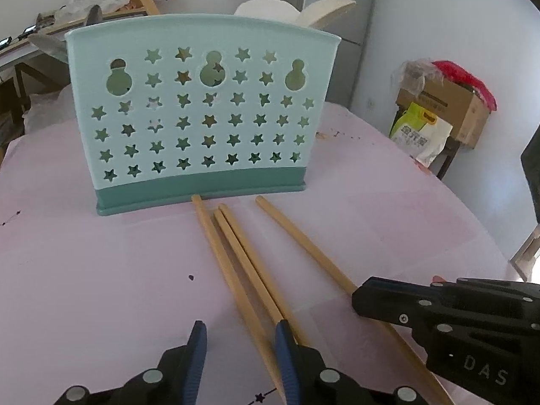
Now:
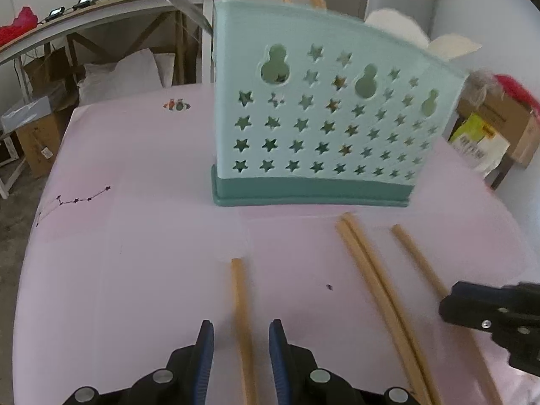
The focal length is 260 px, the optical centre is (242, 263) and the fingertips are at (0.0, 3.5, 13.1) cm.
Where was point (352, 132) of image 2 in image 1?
[210, 123]
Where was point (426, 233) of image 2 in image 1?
[324, 213]
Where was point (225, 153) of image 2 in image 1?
[94, 166]
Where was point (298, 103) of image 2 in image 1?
[146, 106]
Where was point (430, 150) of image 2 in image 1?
[313, 126]
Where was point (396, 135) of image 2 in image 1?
[263, 116]
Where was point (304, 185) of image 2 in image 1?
[176, 184]
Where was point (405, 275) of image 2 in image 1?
[292, 263]
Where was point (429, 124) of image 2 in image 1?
[301, 97]
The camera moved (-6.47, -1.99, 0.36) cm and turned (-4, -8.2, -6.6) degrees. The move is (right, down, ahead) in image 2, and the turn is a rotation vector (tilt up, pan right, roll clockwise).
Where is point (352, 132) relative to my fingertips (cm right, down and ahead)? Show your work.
In image 1: (210, 123)
Lens distortion: too large to triangulate
Estimated depth ≈ 15.5 cm
Right of the camera ≈ 7.7 cm
Down from the camera ≈ -9.2 cm
From the fingertips = (right, down, depth) - fingertips = (7.7, -9.2, 15.5) - (0.0, 3.5, 13.1) = (7.7, -12.7, 2.4) cm
Between the fingers? no
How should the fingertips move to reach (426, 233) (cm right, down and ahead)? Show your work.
In image 1: (324, 213)
Lens distortion: too large to triangulate
Estimated depth ≈ 19.9 cm
Right of the camera ≈ 17.3 cm
Down from the camera ≈ -2.9 cm
From the fingertips = (right, down, depth) - fingertips = (17.3, -2.9, 19.9) - (0.0, 3.5, 13.1) = (17.3, -6.4, 6.8) cm
Between the fingers? no
